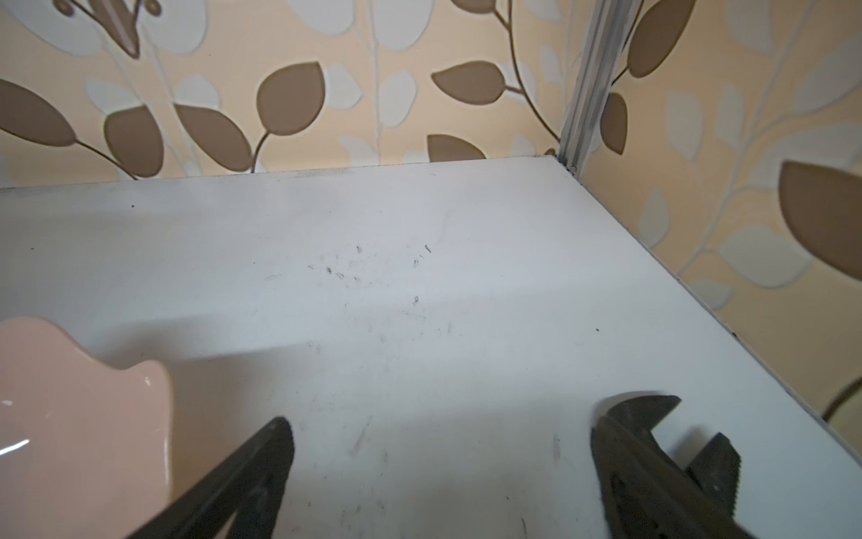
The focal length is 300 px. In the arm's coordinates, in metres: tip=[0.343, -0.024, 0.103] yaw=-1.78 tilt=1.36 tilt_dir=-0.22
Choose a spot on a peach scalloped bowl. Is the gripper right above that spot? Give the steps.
Peach scalloped bowl: at (85, 416)
Where the gripper would land: (431, 520)
Offset right in the image ≈ -0.169 m
Offset up in the image ≈ 0.031 m
Image right, in the arm's axes = (cos(yaw), sin(yaw)) = (cos(-1.78), sin(-1.78)) = (-0.208, -0.978)
Image up, in the arm's axes = (-sin(yaw), cos(yaw)) = (0.978, -0.208)
Move = offset right · image right + offset up · image up = -0.169 · (-0.208, -0.978) + 0.031 · (0.978, -0.208) = (0.065, 0.159) m
New position = tip + move = (0.343, -0.024) + (0.065, 0.159) = (0.408, 0.135) m
Distance to move = √(0.065² + 0.159²) = 0.172 m
Lined up (within 0.02 m)? 0.172 ≥ 0.02, so no
